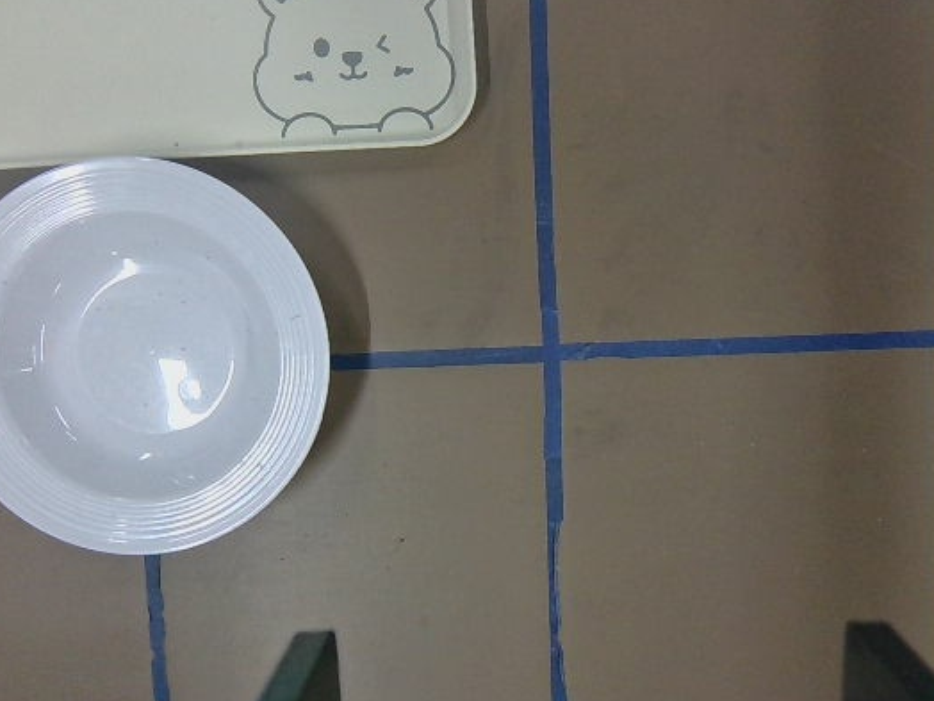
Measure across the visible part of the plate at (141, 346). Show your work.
Actual span ≈ 22.2 cm
Opposite edges: (139, 159), (139, 553)
Span in the image = 553 - 159 = 394 px
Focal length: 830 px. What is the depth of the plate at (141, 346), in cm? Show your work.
Distance from the camera = focal length · actual span / span in the image = 830 · 22.2 / 394 = 46.8 cm
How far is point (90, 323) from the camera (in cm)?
48.7
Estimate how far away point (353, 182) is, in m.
0.49
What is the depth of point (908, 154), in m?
0.48
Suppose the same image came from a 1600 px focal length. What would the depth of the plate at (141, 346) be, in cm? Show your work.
Distance from the camera = focal length · actual span / span in the image = 1600 · 22.2 / 394 = 90.2 cm
